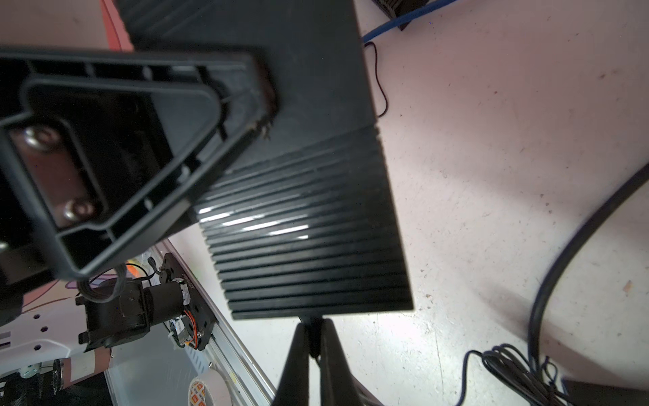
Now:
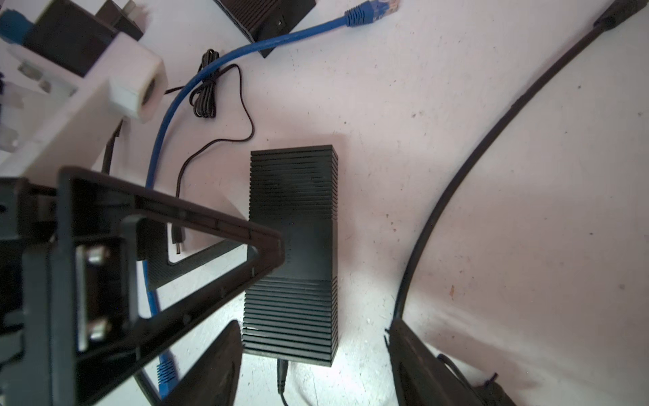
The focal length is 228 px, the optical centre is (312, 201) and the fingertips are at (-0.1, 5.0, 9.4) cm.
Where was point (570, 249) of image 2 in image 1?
out of view
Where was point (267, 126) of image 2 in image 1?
[403, 102]
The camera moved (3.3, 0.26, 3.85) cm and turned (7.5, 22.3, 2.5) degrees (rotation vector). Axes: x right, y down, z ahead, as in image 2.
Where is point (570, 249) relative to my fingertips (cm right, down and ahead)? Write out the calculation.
In image 1: out of view, so can't triangulate
Depth ≈ 14.4 cm
Right of the camera ≈ 16.4 cm
Down from the camera ≈ 2.8 cm
Offset = (right, down, depth) − fingertips = (16.4, 2.8, 14.4) − (-0.1, 5.0, 9.4) = (16.5, -2.2, 5.0) cm
Between the fingers? no
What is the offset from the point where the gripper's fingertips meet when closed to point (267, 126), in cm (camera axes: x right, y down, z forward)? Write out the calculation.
In image 1: (403, 102)
Lens distortion: small
With the camera's turn undone = (403, 102) rotated by (-7.5, -22.3, -2.5) degrees = (305, 140)
Parallax in x = 305 − 267 = 38 px
Pixels from centre = 305 − 312 = -7 px
Depth = (focal length × move right − pixels from centre × move ahead) ÷ parallax = (228 × 3.3 − (-7) × 3.85) ÷ 38 = (752.4 − (-26.95)) ÷ 38 = 779.35 ÷ 38 = 20.5 cm
Right of the camera ≈ -4.0 cm
Down from the camera ≈ -6.3 cm
Offset = (right, down, depth) − fingertips = (-4.0, -6.3, 20.5) − (-0.1, 5.0, 9.4) = (-3.9, -11.3, 11.1) cm
Between the fingers? no
